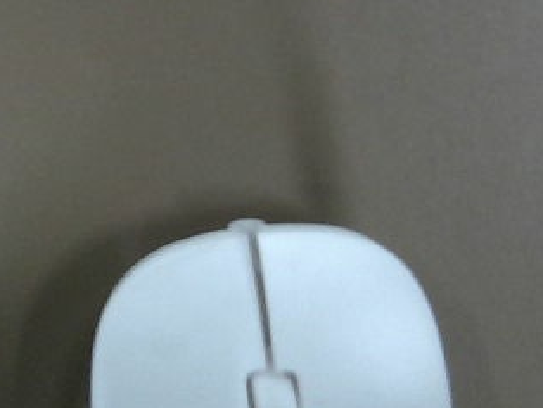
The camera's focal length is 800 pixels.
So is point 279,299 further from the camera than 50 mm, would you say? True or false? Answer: true
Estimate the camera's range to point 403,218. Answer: 145 mm
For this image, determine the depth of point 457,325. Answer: 153 mm
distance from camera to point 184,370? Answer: 124 mm
